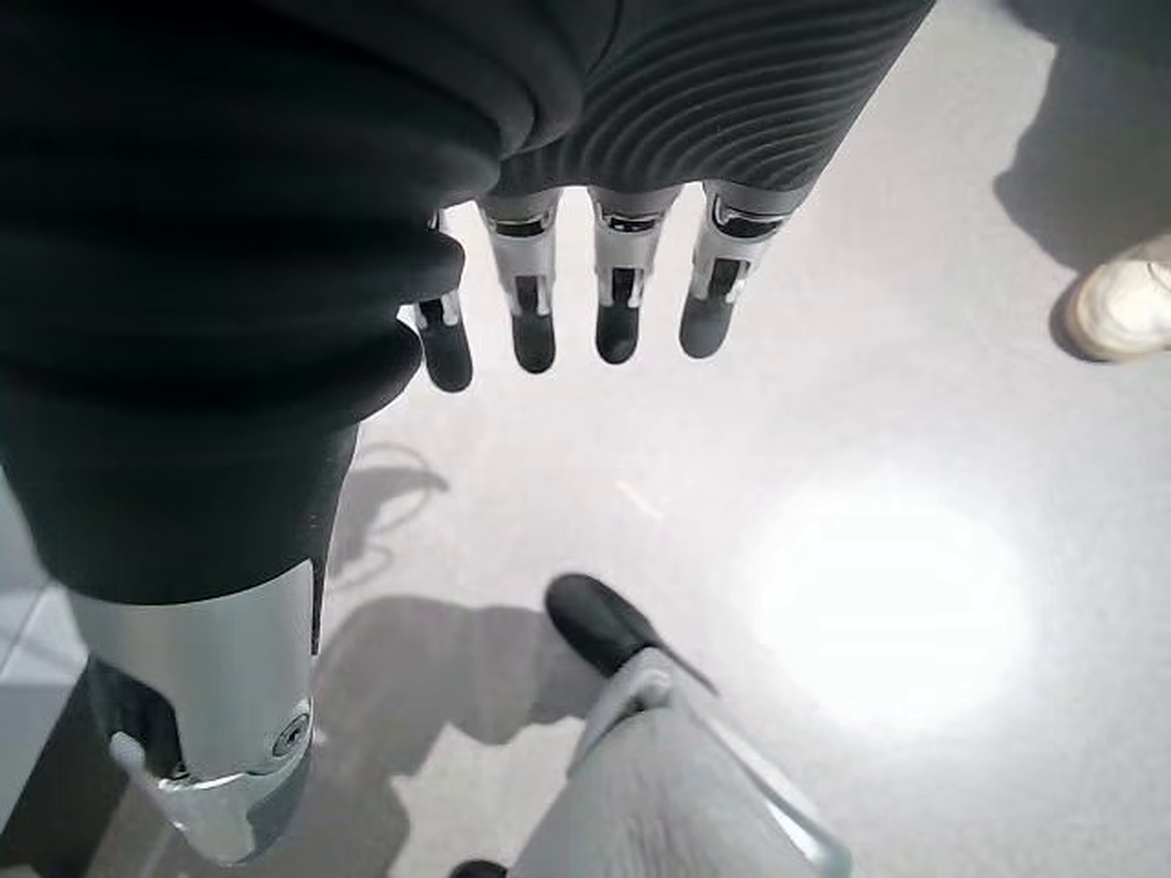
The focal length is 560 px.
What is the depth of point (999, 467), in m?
0.522
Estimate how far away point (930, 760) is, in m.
0.484
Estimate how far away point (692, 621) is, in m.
0.536
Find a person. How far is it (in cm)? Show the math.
Position in the image: (1120, 306)
Edge pixels: (1114, 256), (1114, 361)
Span in the image = 361 - 256 = 105 px
Physical span ≈ 9.5 cm
Distance from the camera = focal length × physical span / span in the image = 560 × 9.5 / 105 = 50.7 cm
